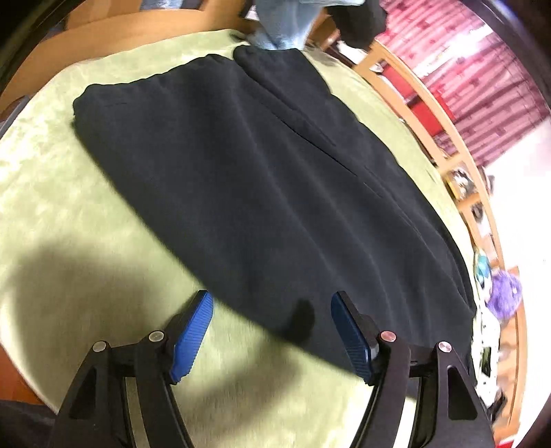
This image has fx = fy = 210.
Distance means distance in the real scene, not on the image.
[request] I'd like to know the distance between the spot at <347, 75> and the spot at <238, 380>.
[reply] 96.3 cm
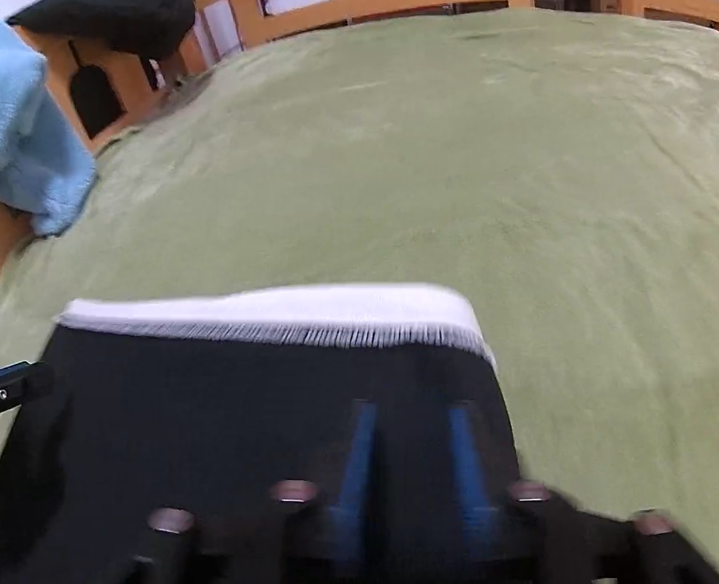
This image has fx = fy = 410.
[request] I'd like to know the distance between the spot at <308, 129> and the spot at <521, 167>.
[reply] 27.4 cm
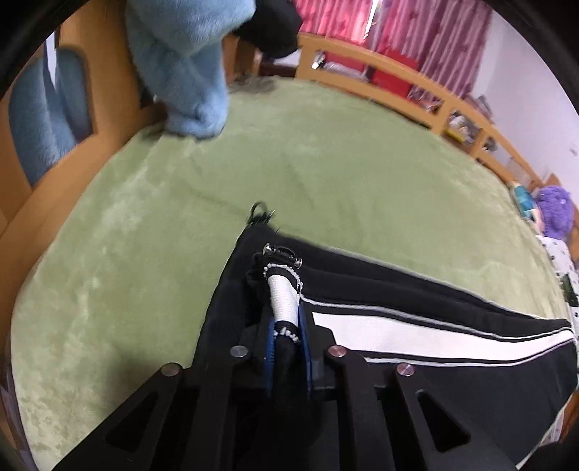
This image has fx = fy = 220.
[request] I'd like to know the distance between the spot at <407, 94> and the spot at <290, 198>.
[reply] 214.1 cm
